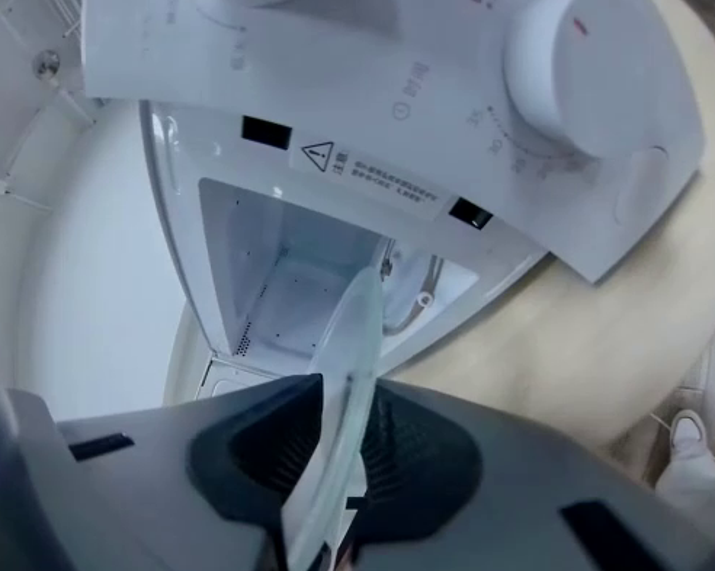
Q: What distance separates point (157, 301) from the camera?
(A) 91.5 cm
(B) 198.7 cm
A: A
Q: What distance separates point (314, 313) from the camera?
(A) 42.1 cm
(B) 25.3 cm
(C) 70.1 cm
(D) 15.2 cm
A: A
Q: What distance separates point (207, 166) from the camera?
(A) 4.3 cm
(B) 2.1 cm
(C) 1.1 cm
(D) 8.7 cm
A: D
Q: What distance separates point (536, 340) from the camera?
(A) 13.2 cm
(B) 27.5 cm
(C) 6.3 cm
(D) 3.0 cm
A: A
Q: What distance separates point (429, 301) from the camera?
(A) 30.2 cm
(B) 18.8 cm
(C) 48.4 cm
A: B
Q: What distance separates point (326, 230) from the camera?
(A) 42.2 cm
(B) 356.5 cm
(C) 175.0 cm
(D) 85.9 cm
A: A
